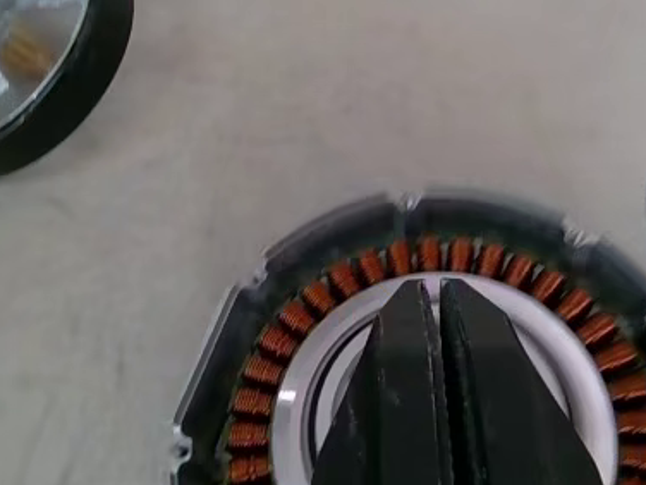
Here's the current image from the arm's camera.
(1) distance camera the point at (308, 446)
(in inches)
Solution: About 4.8 inches.
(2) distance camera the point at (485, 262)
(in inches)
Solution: About 5.1 inches.
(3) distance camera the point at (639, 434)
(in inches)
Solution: About 4.4 inches.
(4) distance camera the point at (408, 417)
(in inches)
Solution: About 2.8 inches.
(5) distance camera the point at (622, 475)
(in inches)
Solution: About 4.4 inches.
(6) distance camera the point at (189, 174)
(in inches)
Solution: About 7.2 inches.
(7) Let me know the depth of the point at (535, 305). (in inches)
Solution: About 4.9 inches.
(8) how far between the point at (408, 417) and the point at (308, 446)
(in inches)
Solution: About 2.2 inches.
